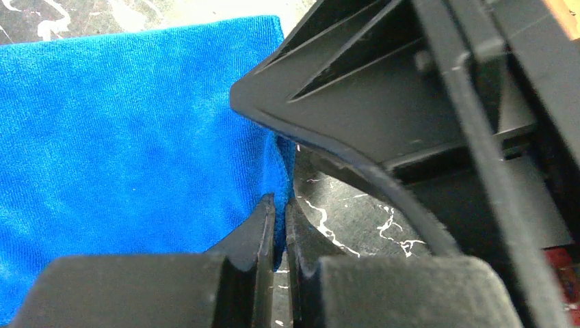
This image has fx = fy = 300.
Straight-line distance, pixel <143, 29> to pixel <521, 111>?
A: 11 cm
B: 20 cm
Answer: B
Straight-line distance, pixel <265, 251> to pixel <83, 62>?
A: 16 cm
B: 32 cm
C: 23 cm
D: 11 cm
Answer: A
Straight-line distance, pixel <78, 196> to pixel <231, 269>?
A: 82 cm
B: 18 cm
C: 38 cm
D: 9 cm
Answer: B
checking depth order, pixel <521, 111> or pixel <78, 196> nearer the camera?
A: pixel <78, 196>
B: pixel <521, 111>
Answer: B
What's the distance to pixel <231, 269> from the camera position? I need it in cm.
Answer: 4 cm.
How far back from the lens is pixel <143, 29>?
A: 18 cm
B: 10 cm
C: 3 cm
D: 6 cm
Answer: A
